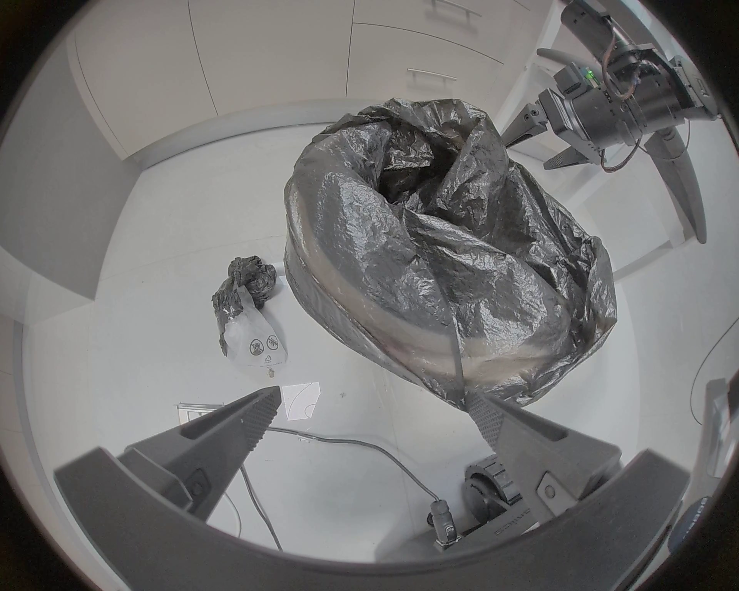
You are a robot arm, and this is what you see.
<question>Taking 29 cm as the threshold, is pixel 315,129 beyond it from the camera?</question>
<answer>Yes.</answer>
<question>Taking 100 cm as the threshold, is pixel 241,186 beyond it from the camera?</question>
<answer>No.</answer>
<question>Taking 29 cm as the threshold, is pixel 271,204 beyond it from the camera?</question>
<answer>Yes.</answer>
